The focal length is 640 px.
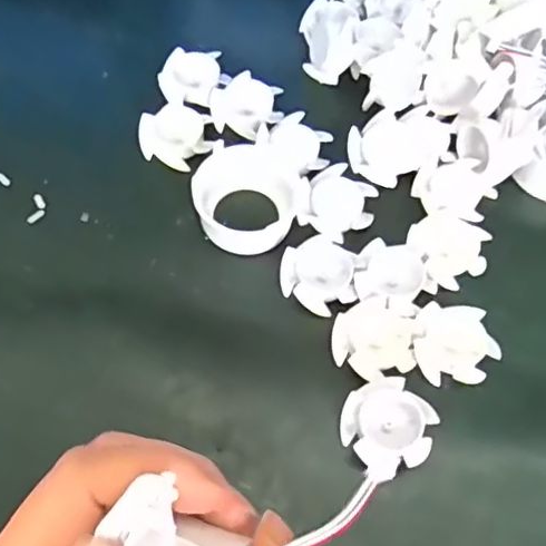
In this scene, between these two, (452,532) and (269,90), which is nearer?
(452,532)

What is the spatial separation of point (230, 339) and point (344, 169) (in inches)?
4.50

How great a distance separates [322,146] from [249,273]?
86 mm

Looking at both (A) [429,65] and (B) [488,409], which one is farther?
(A) [429,65]

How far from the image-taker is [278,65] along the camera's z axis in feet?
1.277

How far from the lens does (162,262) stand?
328mm

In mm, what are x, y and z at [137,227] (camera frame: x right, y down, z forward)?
(-72, -24, 338)

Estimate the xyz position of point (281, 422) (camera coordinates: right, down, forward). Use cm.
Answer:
(0.4, 6.9, 29.1)

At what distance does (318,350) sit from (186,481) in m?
0.149

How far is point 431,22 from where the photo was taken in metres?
0.372

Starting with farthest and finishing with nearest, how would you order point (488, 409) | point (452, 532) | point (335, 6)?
point (335, 6) → point (488, 409) → point (452, 532)

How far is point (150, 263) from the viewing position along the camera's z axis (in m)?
0.326

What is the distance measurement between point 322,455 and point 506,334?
0.110m

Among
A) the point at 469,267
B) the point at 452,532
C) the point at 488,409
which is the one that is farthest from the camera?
the point at 469,267

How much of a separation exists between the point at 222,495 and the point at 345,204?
20.1 cm

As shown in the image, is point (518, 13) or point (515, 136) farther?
point (518, 13)

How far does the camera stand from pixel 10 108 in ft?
1.230

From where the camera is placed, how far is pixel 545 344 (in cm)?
31.7

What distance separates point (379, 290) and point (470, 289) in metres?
0.050

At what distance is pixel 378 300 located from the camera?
1.039ft

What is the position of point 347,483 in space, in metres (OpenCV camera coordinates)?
(0.033, 0.094, 0.282)

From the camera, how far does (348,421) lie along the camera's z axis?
0.285 metres

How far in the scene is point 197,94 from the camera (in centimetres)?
37.3
